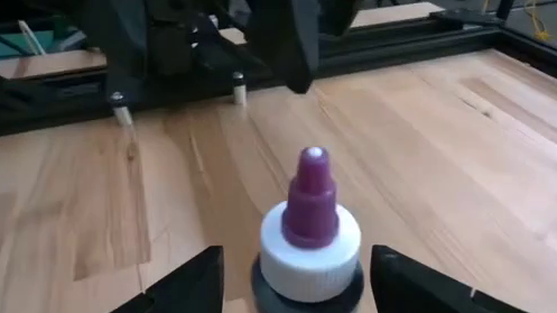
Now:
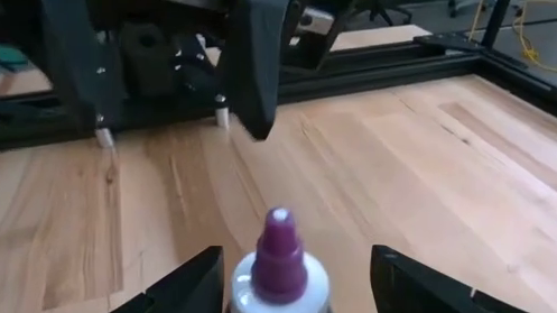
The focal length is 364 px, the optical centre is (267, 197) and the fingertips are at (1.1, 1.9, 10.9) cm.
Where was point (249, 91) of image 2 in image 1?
[289, 42]
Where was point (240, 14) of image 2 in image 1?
out of view
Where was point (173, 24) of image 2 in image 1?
out of view
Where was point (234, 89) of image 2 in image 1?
[269, 46]
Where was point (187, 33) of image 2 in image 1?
[212, 3]
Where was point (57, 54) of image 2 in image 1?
[107, 8]
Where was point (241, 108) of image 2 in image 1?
[278, 62]
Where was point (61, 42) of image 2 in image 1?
out of view
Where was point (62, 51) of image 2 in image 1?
[112, 4]
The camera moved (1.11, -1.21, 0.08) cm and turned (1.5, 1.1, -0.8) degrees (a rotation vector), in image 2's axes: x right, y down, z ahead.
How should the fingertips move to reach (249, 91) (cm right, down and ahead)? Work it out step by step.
Same point in image 1: (289, 42)
Lens distortion: small
With the camera's turn undone = (289, 42) rotated by (-1.5, -1.1, 0.8) degrees = (284, 54)
Shift in y = 54 − 91 = -37 px
Pixels from centre = 54 − 197 = -143 px
Depth = (focal length × move down − pixels from centre × move ahead) / shift = (364 × (-1.21) − (-143) × 0.08) / (-37) = (-440.44 − (-11.44)) / (-37) = -429 / (-37) = 11.6 cm
Right of the camera = (x − centre x) × depth / focal length = (249 − 267) × 11.6 / 364 = -0.6 cm
Down from the camera = (y − centre y) × depth / focal length = (91 − 197) × 11.6 / 364 = -3.4 cm
From the fingertips = (right, down, depth) − fingertips = (-0.6, -3.4, 11.6) − (1.1, 1.9, 10.9) = (-1.7, -5.3, 0.7) cm
Is that point where the fingertips would close? no
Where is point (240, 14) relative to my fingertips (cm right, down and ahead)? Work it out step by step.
Same point in image 1: out of view, so can't triangulate
Estimated depth ≈ 13.4 cm
Right of the camera = (x − centre x) × depth / focal length = (240 − 267) × 13.4 / 364 = -1.0 cm
Down from the camera = (y − centre y) × depth / focal length = (14 − 197) × 13.4 / 364 = -6.7 cm
From the fingertips = (right, down, depth) − fingertips = (-1.0, -6.7, 13.4) − (1.1, 1.9, 10.9) = (-2.1, -8.6, 2.5) cm
Is that point where the fingertips would close? no
